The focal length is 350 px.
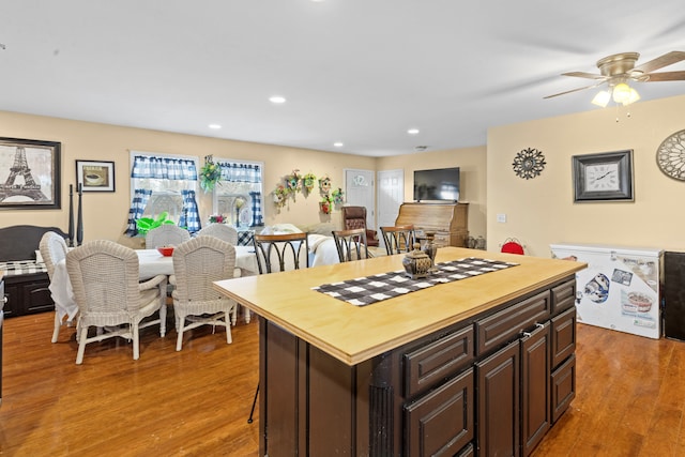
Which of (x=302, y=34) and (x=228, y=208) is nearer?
(x=302, y=34)

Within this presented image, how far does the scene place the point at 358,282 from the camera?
178 centimetres

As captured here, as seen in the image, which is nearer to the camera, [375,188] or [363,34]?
[363,34]

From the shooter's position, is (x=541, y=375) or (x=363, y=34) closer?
(x=541, y=375)

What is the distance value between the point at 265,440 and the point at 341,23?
7.77 feet

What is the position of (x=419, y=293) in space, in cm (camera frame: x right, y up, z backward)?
(34, -29, -154)

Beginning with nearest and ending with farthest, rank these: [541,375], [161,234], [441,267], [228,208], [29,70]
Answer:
[541,375] < [441,267] < [29,70] < [161,234] < [228,208]

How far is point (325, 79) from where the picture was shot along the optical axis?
10.3 feet

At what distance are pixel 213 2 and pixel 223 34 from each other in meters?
0.37

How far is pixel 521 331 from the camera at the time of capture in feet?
5.40

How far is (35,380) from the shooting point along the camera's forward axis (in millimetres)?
2553

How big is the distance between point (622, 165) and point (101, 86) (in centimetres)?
546

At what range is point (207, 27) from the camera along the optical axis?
2242 mm

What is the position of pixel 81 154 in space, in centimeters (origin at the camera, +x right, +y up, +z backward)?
(-346, 98, -462)

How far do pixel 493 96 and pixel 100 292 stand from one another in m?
4.08

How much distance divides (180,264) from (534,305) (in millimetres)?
2707

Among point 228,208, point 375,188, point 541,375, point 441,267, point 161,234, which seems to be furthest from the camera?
point 375,188

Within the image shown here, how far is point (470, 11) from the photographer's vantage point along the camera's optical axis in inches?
80.7

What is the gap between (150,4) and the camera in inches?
78.3

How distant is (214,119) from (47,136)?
207cm

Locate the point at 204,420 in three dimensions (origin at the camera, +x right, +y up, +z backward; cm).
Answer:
(-83, -116, -211)

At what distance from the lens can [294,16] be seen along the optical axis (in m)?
2.11

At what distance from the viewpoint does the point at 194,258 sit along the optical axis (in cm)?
309
